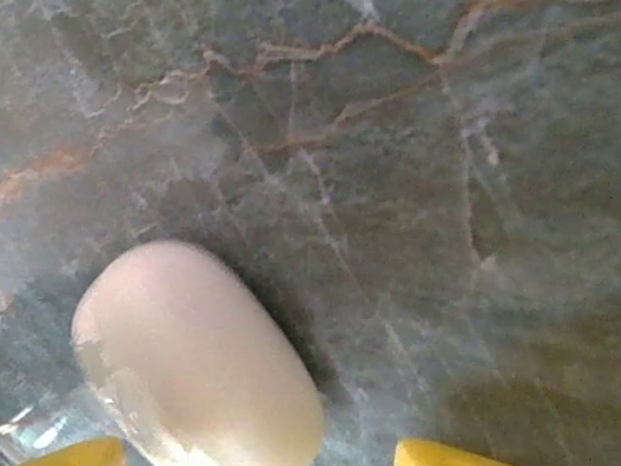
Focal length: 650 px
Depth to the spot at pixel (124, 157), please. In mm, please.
111 millimetres
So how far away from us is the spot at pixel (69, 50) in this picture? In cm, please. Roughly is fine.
10 centimetres
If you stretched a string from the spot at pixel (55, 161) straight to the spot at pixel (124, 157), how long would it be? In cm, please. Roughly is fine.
3 centimetres
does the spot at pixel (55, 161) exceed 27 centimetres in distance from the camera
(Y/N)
N
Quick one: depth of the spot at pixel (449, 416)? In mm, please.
91 millimetres
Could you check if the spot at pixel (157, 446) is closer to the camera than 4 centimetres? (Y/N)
N
